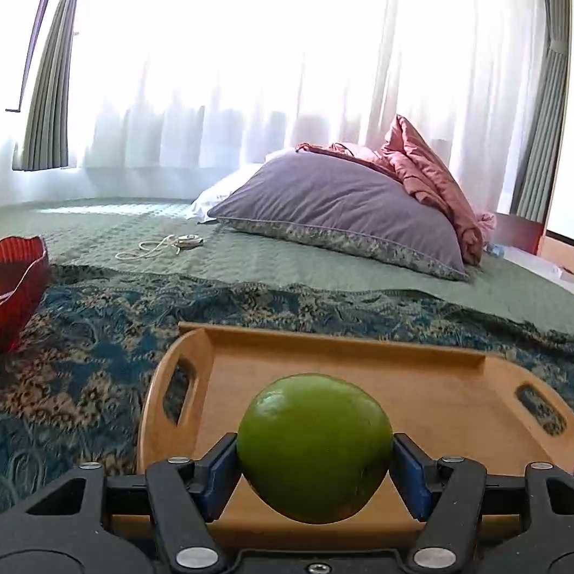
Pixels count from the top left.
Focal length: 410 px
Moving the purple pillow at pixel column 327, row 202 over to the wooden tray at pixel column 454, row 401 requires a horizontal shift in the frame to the right.
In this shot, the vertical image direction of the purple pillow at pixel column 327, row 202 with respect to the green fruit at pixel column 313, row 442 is up.
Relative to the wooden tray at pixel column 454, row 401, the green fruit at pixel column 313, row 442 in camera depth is closer.
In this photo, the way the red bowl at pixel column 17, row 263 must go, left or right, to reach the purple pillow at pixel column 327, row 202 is right.
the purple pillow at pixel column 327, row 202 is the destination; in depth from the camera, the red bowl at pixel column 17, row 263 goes farther
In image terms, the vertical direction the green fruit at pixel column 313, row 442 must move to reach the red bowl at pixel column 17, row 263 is up.
